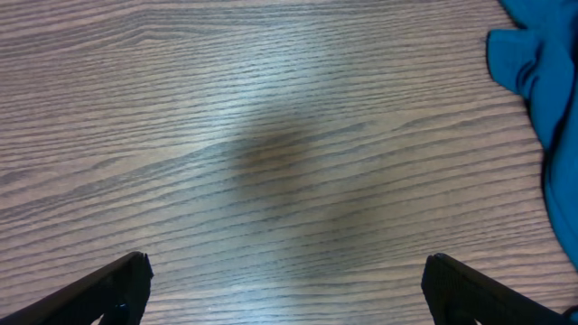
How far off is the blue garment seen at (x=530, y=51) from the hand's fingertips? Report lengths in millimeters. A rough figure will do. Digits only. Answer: 236
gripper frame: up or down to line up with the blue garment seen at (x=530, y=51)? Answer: up
